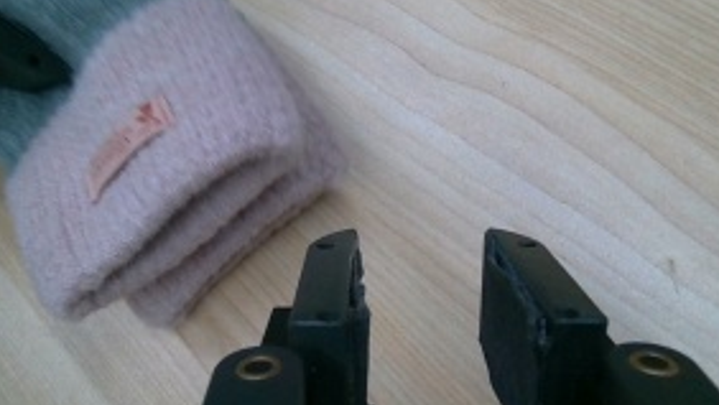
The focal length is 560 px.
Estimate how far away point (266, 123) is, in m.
0.141
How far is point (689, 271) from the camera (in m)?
0.156
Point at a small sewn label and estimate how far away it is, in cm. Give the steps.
Position in the image: (151, 120)
Edge pixels: (88, 184), (167, 105)
Apparent span = sqrt((167 - 88)^2 + (184 - 105)^2) = 112 px
Real span ≈ 2.9 cm
Distance = focal length * real span / apparent span = 560 * 2.9 / 112 = 14.5 cm
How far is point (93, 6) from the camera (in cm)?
15.8
